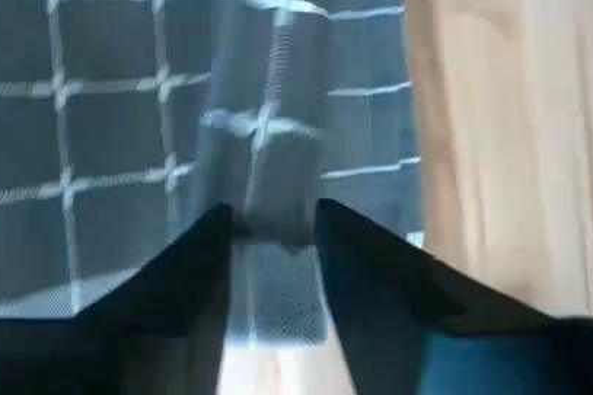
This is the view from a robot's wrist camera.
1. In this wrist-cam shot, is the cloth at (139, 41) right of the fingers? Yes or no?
no
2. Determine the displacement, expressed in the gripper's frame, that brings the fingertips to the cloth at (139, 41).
left: 0.041 metres, up: 0.033 metres, forward: 0.052 metres
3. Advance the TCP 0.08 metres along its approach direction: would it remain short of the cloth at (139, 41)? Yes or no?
no
